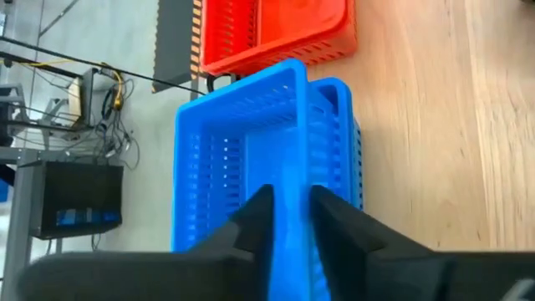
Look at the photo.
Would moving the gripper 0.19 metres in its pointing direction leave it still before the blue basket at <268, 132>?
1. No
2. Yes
1
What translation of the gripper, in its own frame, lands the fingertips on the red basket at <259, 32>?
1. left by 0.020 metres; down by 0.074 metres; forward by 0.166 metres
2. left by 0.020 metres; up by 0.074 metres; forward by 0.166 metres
2
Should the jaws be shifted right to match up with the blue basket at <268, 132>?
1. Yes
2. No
2
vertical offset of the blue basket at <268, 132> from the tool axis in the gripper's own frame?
Up by 0.004 metres
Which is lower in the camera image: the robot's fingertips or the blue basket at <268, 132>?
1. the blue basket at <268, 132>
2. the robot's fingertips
2
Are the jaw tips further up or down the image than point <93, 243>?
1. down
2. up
2
